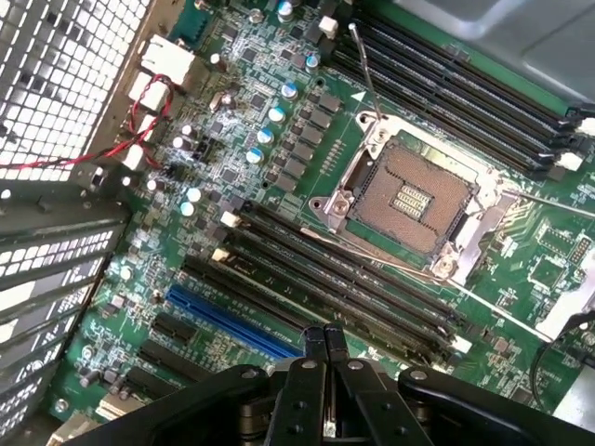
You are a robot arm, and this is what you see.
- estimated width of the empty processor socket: 6 centimetres
